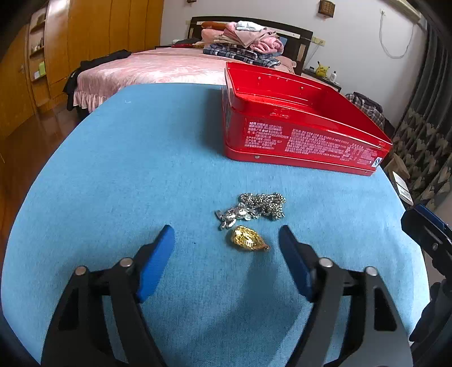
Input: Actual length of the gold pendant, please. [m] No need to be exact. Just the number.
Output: 0.03
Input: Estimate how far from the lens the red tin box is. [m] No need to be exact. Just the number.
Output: 0.15
